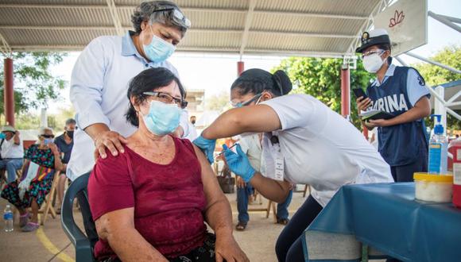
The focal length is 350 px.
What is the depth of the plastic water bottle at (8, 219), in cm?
460.5
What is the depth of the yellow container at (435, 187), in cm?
113.2
